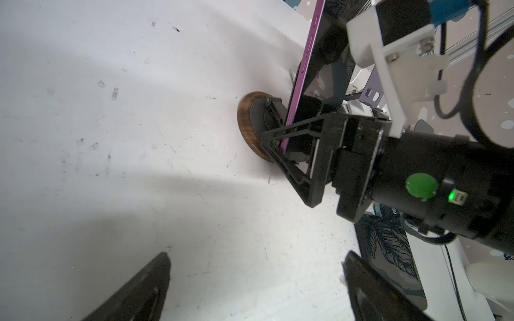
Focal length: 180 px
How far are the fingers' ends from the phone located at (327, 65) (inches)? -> 6.5
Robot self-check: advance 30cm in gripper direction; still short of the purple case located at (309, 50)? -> No.
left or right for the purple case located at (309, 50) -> right
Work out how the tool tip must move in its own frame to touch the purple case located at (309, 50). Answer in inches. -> right by 1.8 / up by 3.7 / forward by 4.6
